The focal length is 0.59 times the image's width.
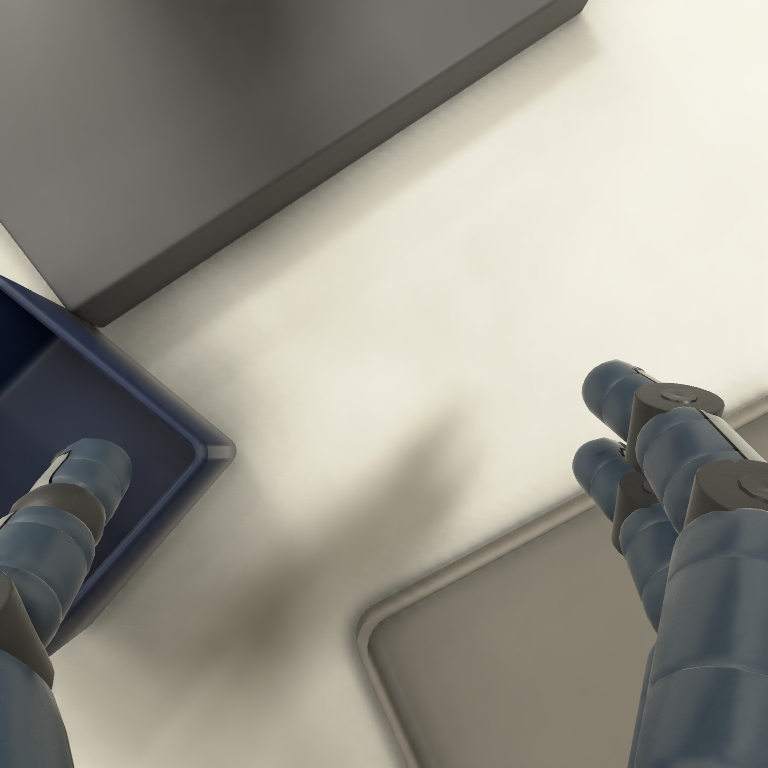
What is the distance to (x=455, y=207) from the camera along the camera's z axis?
218 mm

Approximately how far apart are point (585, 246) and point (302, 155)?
137 millimetres

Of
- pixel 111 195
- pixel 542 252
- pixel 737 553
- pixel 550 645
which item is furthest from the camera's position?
pixel 542 252

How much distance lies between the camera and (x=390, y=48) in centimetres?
19.6

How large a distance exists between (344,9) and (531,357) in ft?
0.554

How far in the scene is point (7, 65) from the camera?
0.176 meters

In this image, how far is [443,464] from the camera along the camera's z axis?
0.202m

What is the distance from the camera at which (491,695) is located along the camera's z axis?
19.0 centimetres

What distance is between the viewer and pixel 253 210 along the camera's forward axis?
19.1cm

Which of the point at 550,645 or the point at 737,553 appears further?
the point at 550,645

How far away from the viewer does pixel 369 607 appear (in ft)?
0.614

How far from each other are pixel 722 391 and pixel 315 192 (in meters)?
0.213

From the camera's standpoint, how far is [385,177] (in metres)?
0.216

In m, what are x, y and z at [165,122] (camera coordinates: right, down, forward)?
(-0.085, -0.101, 0.181)

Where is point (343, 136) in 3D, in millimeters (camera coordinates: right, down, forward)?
(-16, -101, 190)

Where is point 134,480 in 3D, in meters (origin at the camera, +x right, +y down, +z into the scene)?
(-0.098, 0.038, 0.184)

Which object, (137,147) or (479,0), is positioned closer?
(137,147)

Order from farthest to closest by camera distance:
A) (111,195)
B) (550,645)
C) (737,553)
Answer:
(550,645)
(111,195)
(737,553)

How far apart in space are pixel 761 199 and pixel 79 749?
1.275 feet

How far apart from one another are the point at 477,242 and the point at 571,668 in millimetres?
189

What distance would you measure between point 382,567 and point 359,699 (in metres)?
0.051

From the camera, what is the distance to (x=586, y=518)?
0.204m

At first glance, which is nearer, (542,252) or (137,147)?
(137,147)
